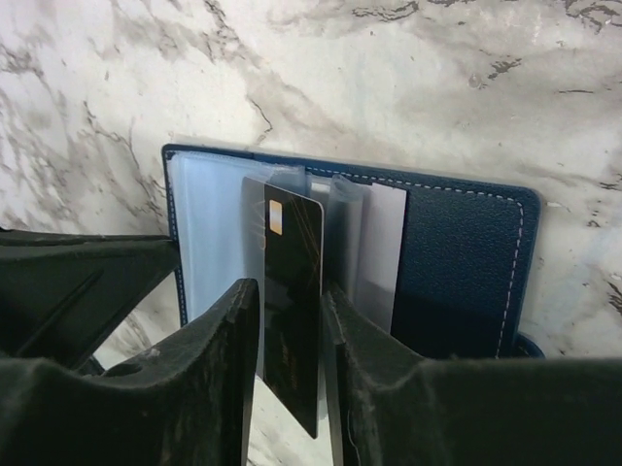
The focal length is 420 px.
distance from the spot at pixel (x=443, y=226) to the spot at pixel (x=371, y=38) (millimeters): 60
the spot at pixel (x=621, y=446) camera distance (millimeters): 30
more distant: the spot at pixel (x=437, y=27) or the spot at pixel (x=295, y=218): spot at pixel (x=295, y=218)
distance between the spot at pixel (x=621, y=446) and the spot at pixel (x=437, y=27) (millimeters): 109
